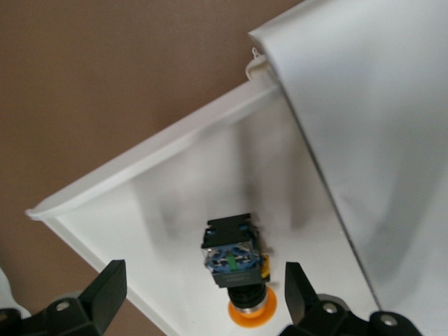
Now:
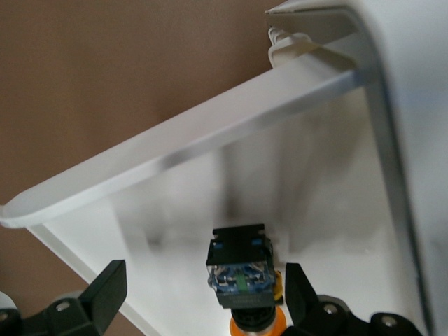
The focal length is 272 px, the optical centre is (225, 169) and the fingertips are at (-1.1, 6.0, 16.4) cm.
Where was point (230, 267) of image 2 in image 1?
[221, 249]
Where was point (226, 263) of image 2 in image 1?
[217, 245]
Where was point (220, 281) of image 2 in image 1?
[214, 262]
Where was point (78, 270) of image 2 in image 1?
[93, 264]
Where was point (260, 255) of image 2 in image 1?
[245, 237]
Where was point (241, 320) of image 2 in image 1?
[236, 298]
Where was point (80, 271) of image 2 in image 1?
[96, 265]
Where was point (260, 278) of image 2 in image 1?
[248, 258]
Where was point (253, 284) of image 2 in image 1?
[242, 263]
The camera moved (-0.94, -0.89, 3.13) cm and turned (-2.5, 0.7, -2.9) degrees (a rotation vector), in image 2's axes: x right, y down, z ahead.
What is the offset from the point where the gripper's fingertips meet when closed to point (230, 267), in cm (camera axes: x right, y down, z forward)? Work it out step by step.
Same point in image 1: (221, 249)
Lens distortion: small
Without the rotation = (221, 249) rotated by (2.5, -0.7, 2.9) degrees = (214, 236)
Parallax in y = 236 - 267 = -31 px
Pixels from centre = 236 - 169 = 67 px
Depth = (focal length * move down - pixels from centre * move ahead) / parallax = (272 * (-0.89) - 67 * 3.13) / (-31) = (-242.08 - 209.71) / (-31) = -451.79 / (-31) = 14.6 cm
Right of the camera = (x - centre x) * depth / focal length = (230 - 225) * 14.6 / 272 = 0.3 cm
Down from the camera = (y - centre y) * depth / focal length = (267 - 169) * 14.6 / 272 = 5.3 cm
From the fingertips = (right, down, depth) - fingertips = (0.3, 5.3, 14.6) - (-1.1, 6.0, 16.4) = (1.4, -0.7, -1.8) cm
Between the fingers? yes
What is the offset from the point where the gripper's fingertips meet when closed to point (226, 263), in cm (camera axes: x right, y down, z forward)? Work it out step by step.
Same point in image 1: (217, 245)
Lens distortion: small
Without the rotation = (217, 245) rotated by (2.5, -0.7, 2.9) degrees = (210, 232)
Parallax in y = 232 - 263 = -31 px
Pixels from centre = 232 - 169 = 63 px
Depth = (focal length * move down - pixels from centre * move ahead) / parallax = (272 * (-0.89) - 63 * 3.13) / (-31) = (-242.08 - 197.19) / (-31) = -439.27 / (-31) = 14.2 cm
Right of the camera = (x - centre x) * depth / focal length = (226 - 225) * 14.2 / 272 = 0.1 cm
Down from the camera = (y - centre y) * depth / focal length = (263 - 169) * 14.2 / 272 = 4.9 cm
From the fingertips = (right, down, depth) - fingertips = (0.1, 4.9, 14.2) - (-1.1, 6.0, 16.4) = (1.2, -1.1, -2.2) cm
Between the fingers? maybe
